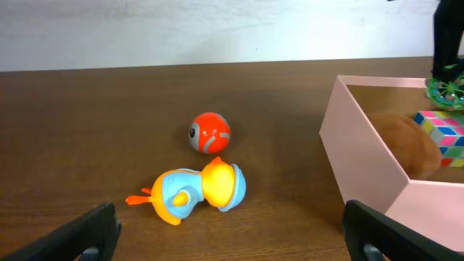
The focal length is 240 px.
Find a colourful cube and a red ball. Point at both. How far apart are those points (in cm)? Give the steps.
Colourful cube: at (442, 123), depth: about 31.0 cm
Red ball: at (210, 129), depth: about 31.1 cm
Offset in the image plane: about 30.9 cm
Depth offset = 31.1 - 31.0 = 0.1 cm
Straight-line distance = sqrt(offset in the image plane^2 + depth offset^2) = sqrt(30.9^2 + 0.1^2) = 30.9 cm
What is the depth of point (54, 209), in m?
0.269
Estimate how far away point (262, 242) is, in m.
0.243
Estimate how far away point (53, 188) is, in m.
0.292
